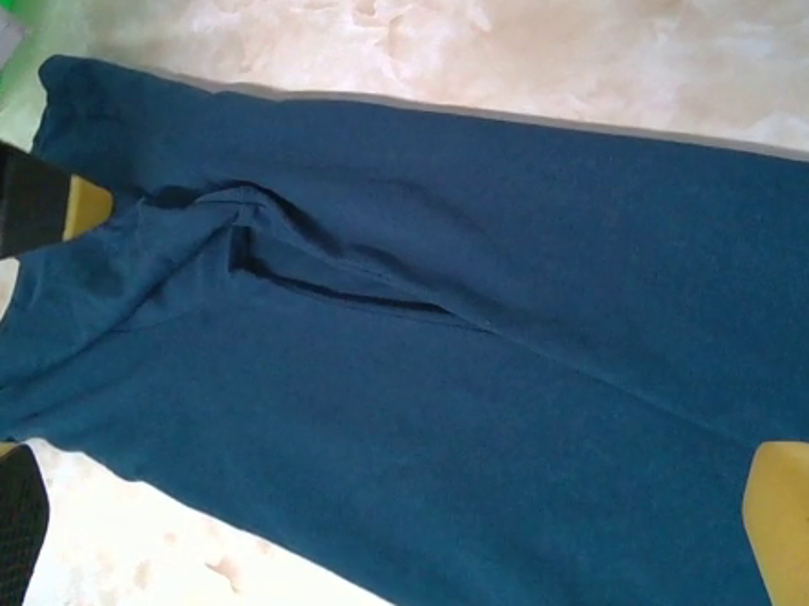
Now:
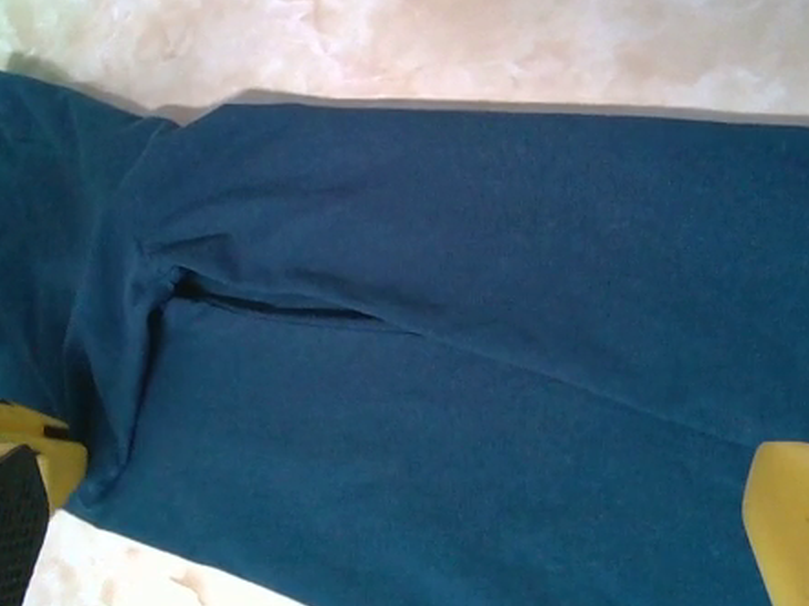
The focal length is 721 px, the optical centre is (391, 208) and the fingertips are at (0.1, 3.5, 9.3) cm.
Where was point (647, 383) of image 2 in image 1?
[692, 393]
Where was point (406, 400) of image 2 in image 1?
[457, 390]
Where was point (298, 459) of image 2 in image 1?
[345, 437]
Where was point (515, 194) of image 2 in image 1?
[579, 205]
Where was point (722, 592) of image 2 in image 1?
[748, 598]
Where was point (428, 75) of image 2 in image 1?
[494, 104]
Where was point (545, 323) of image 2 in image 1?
[599, 328]
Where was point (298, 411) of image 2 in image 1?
[350, 391]
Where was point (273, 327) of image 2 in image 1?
[332, 310]
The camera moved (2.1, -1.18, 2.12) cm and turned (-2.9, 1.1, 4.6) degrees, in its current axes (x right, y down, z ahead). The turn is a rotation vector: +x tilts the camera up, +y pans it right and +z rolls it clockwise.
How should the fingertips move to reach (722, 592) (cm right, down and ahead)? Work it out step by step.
Same point in image 1: (748, 598)
Lens distortion: small
With the camera's turn undone = (748, 598) rotated by (2.9, -1.1, -4.6) degrees = (750, 521)
Disparity in y = 521 - 592 = -71 px
Pixels from centre = 521 - 208 = 313 px
Depth = (focal length · move down - pixels from centre · move ahead) / disparity = (721 · (-1.18) - 313 · 2.12) / (-71) = (-850.78 - 663.56) / (-71) = -1514.34 / (-71) = 21.3 cm
Right of the camera ≈ 10.0 cm
Down from the camera ≈ 11.5 cm
Offset = (right, down, depth) - fingertips = (10.0, 11.5, 21.3) - (0.1, 3.5, 9.3) = (9.9, 8.0, 12.0) cm
Between the fingers? no
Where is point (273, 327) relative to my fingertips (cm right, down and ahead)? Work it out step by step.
Same point in image 1: (332, 310)
Lens distortion: small
With the camera's turn undone = (332, 310) rotated by (2.9, -1.1, -4.6) degrees = (325, 278)
Disparity in x = 325 - 273 = 52 px
Pixels from centre = 325 - 391 = -66 px
Depth = (focal length · move right - pixels from centre · move ahead) / disparity = (721 · 2.1 - (-66) · 2.12) / 52 = (1514.1 - (-139.92)) / 52 = 1654.02 / 52 = 31.8 cm
Right of the camera = (x - centre x) · depth / focal length = (273 - 391) · 31.8 / 721 = -5.2 cm
Down from the camera = (y - centre y) · depth / focal length = (327 - 208) · 31.8 / 721 = 5.2 cm
Offset = (right, down, depth) - fingertips = (-5.2, 5.2, 31.8) - (0.1, 3.5, 9.3) = (-5.3, 1.7, 22.5) cm
Between the fingers? no
